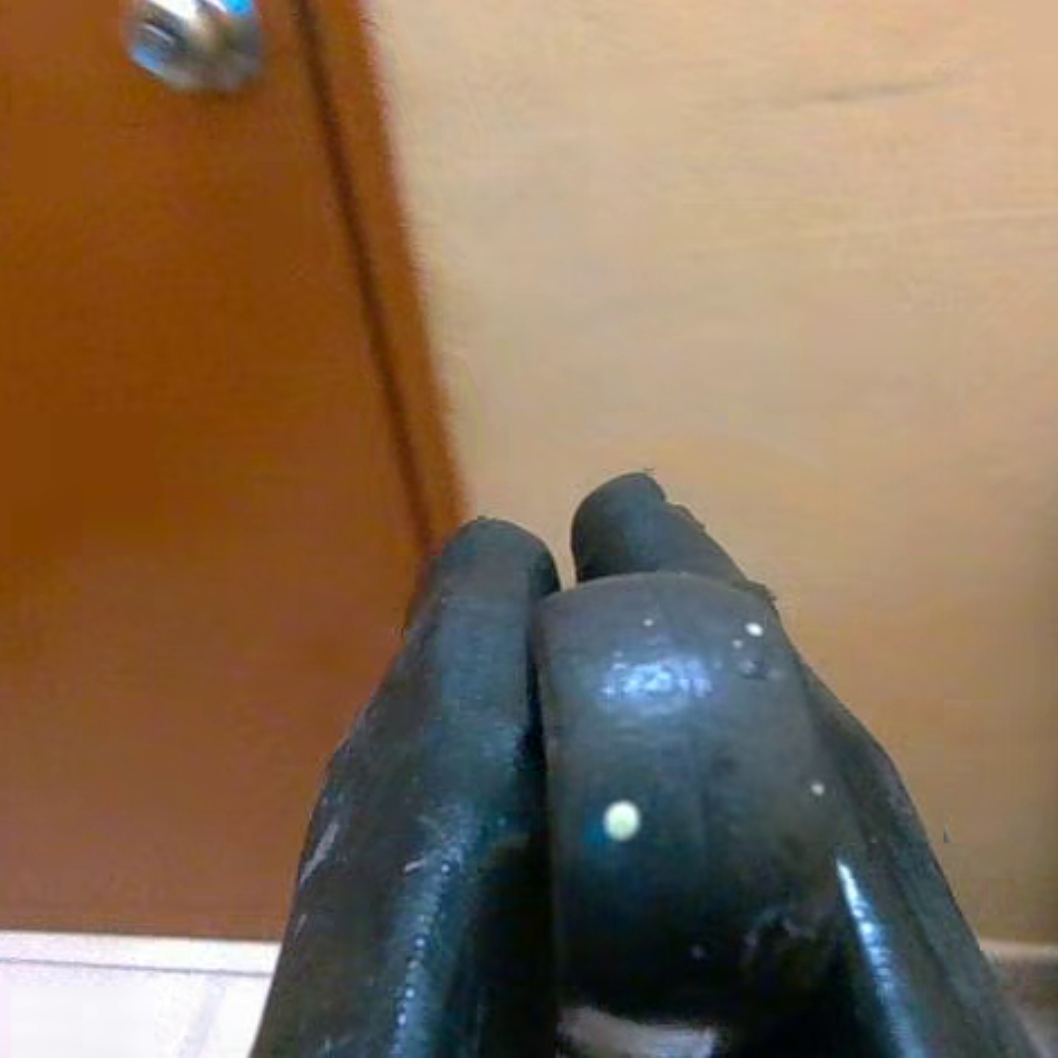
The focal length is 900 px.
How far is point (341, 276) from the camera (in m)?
0.55
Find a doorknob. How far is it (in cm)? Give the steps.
Pixel: (196, 30)
Endpoints: (126, 36), (261, 36)
Size in the image = 261 - 126 = 135 px
Actual size ≈ 6.8 cm
Distance from the camera = focal length * actual size / size in the image = 900 * 6.8 / 135 = 45.3 cm
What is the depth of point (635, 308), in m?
0.53
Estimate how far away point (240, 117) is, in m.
0.51
